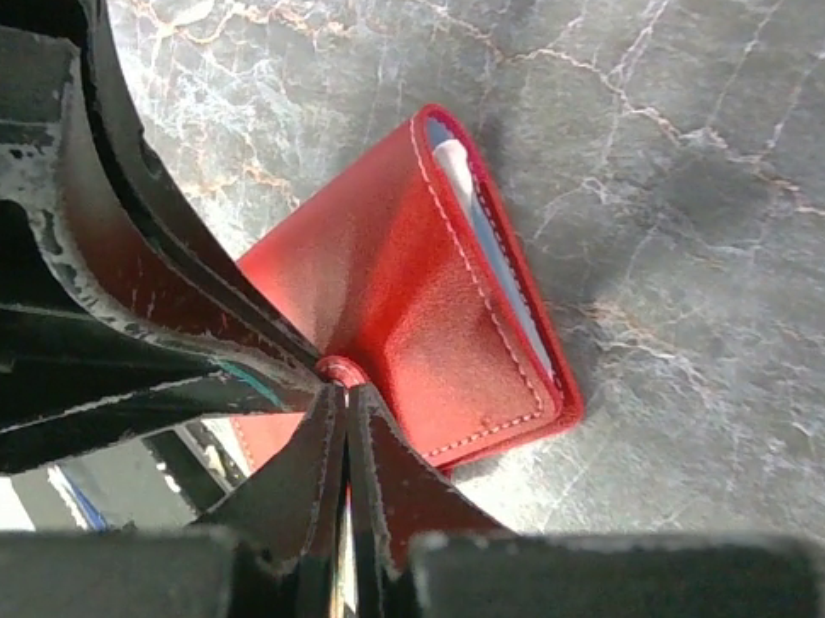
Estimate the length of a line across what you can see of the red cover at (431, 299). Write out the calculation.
Physical size ~ 7.6 cm
Edges: (337, 179), (538, 436)
Apparent size = sqrt((538 - 337)**2 + (436 - 179)**2) = 326 px
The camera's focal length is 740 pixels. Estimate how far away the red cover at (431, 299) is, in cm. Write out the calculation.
Depth = focal length * physical size / apparent size = 740 * 7.6 / 326 = 17.3 cm
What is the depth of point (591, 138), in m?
0.15
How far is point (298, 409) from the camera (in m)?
0.18
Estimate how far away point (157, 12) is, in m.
0.25
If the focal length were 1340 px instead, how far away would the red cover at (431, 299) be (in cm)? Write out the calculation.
Depth = focal length * physical size / apparent size = 1340 * 7.6 / 326 = 31.2 cm
